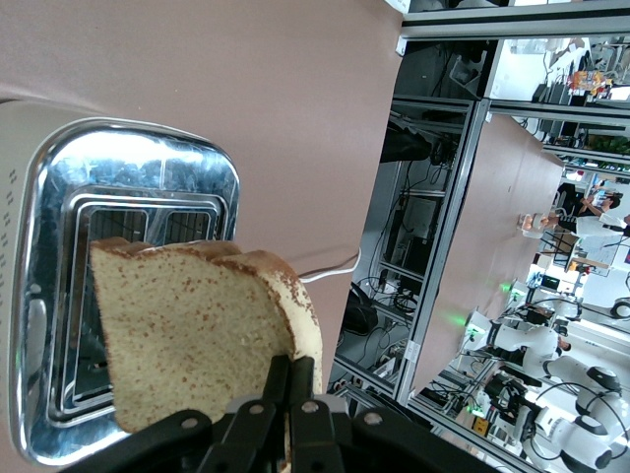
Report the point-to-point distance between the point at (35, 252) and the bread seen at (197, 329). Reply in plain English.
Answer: The point at (35, 252) and the bread seen at (197, 329) sit about 0.109 m from each other.
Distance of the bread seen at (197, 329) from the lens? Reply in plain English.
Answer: The bread seen at (197, 329) lies at roughly 0.189 m from the camera.
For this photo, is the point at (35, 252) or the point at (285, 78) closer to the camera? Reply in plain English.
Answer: Of the point at (35, 252) and the point at (285, 78), nearest the camera position is the point at (35, 252).
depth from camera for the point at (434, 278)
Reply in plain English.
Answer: The photo places the point at (434, 278) at a depth of 1.351 m.
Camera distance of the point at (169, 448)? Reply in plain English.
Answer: The camera is separated from the point at (169, 448) by 0.099 m.
